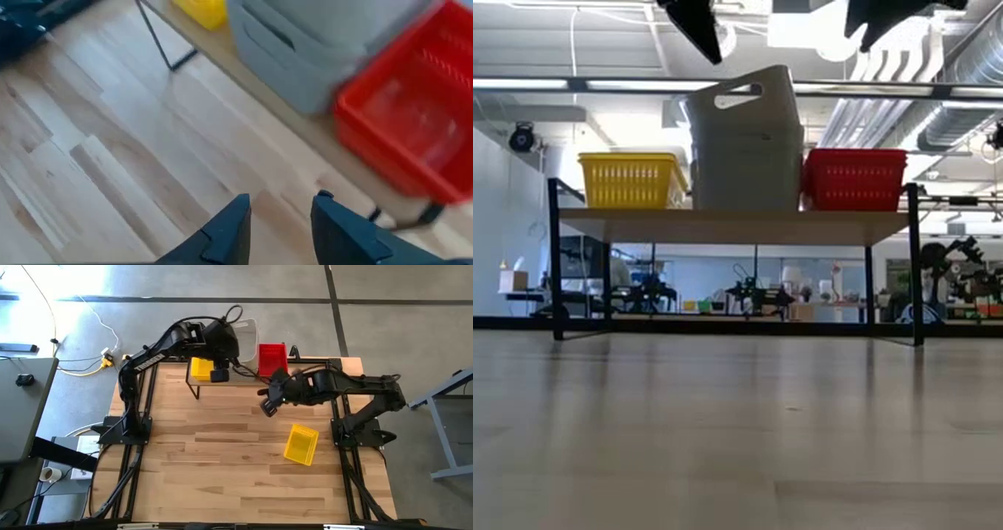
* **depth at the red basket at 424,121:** 278 mm
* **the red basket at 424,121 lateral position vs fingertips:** 158 mm to the right
